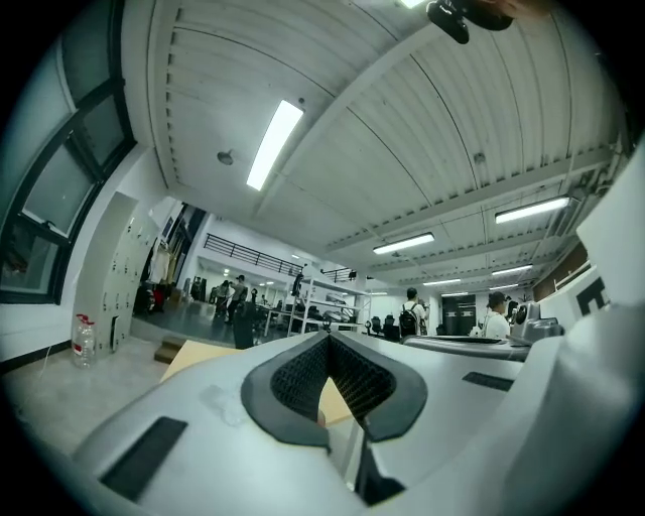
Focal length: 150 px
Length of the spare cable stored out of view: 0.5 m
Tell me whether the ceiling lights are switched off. No, they are on.
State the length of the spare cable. 0.5 m
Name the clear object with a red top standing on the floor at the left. A plastic bottle or jug.
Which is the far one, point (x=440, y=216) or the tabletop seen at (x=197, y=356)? Point (x=440, y=216).
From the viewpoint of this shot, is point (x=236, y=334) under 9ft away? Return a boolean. True
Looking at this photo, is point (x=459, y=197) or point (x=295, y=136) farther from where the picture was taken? Point (x=459, y=197).
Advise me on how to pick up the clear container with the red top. Keep it upright and grip it firmly around the body or by its handle if it has one.
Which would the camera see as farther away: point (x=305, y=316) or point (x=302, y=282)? Point (x=302, y=282).
